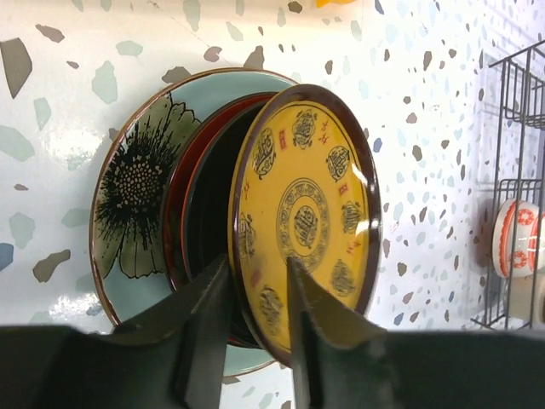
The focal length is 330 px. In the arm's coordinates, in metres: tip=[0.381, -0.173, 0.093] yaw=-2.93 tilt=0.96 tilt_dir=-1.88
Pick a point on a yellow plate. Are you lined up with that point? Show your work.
Yellow plate: pixel (305, 200)
Going straight down, the gripper lands at: (250, 259)
Gap right in the picture ≈ 0.048 m
Gap up in the picture ≈ 0.027 m
Picture right, in the arm's axes = (cos(yaw), sin(yaw)) = (cos(-2.93), sin(-2.93)) = (-0.978, -0.210)
Picture up, in the arm's axes = (-sin(yaw), cos(yaw)) = (0.210, -0.978)
Move = gap right * picture right + gap up * picture up = 0.048 * (-0.978, -0.210) + 0.027 * (0.210, -0.978) = (-0.041, -0.036) m
Target = tip + move = (0.381, -0.173) + (-0.041, -0.036) = (0.340, -0.209) m
Length of the move = sqrt((-0.041)^2 + (-0.036)^2) = 0.055 m
Lined up (within 0.02 m)? 0.055 >= 0.02, so no
